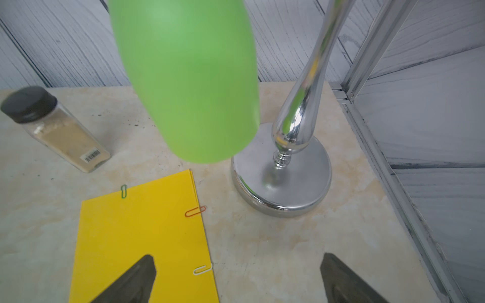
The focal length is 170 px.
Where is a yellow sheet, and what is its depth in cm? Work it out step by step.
Location: (136, 235)
Edge pixels: (77, 236), (205, 236)
Apparent size = 205 - 77 = 128 px
True size: about 15.2 cm
Distance from the camera = focal length * true size / apparent size = 170 * 15.2 / 128 = 20.2 cm
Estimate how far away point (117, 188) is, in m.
0.232
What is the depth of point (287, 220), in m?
0.216
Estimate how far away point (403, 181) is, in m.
0.272
